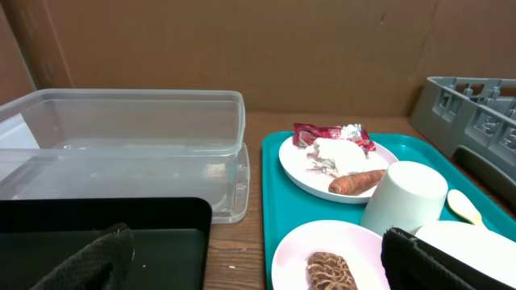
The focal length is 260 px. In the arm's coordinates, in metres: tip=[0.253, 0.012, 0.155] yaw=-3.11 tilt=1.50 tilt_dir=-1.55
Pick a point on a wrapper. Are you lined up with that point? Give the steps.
Wrapper: at (310, 132)
Going straight down, the gripper lands: below the image
Gap right in the image ≈ 0.093 m
Gap up in the image ≈ 0.328 m
Image right, in the arm's axes = (cos(yaw), sin(yaw)) = (cos(-3.11), sin(-3.11)) = (-1.000, -0.032)
Image up, in the arm's axes = (-sin(yaw), cos(yaw)) = (0.032, -1.000)
Move = gap right × image right + gap up × image up = 0.093 × (-1.000, -0.032) + 0.328 × (0.032, -1.000) = (-0.083, -0.331) m
New position = tip + move = (0.253, 0.012) + (-0.083, -0.331) = (0.170, -0.319) m
Length of the move = √((-0.083)² + (-0.331)²) = 0.341 m
Lined up (within 0.02 m)? 0.341 ≥ 0.02, so no
